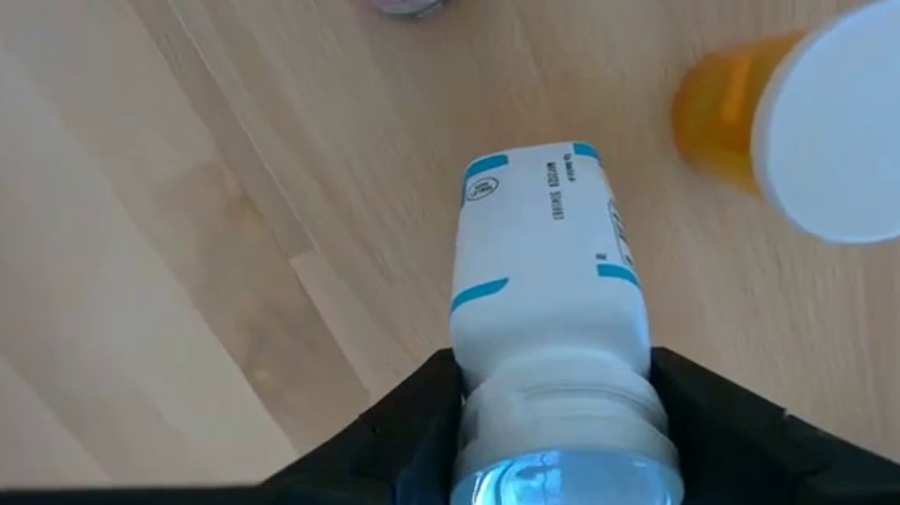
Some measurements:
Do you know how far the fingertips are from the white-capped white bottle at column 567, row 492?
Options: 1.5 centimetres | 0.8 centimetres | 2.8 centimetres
2.8 centimetres
